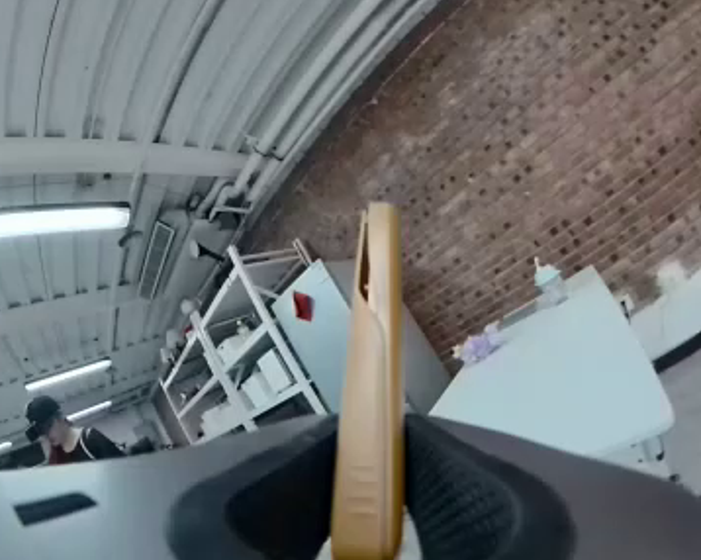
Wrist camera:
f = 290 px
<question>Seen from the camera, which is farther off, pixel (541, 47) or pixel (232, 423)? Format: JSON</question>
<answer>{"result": "pixel (232, 423)"}</answer>
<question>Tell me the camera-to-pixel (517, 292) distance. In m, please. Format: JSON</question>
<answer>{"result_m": 1.54}</answer>
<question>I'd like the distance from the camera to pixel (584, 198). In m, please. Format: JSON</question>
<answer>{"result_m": 1.25}</answer>
